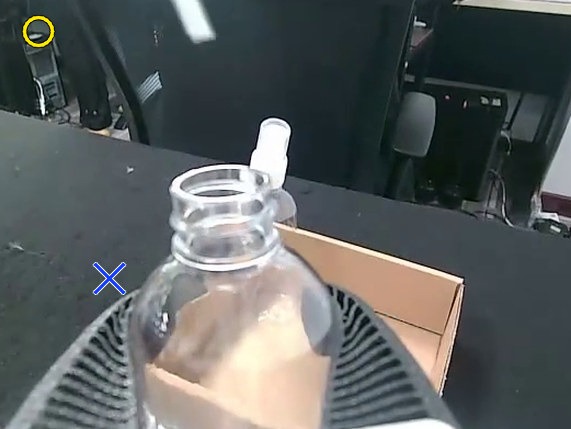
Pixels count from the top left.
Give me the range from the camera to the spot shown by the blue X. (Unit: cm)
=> approximately 37.9 cm
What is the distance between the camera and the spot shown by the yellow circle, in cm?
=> approximately 198.8 cm
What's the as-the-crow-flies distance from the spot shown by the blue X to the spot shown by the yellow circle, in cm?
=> approximately 199.3 cm
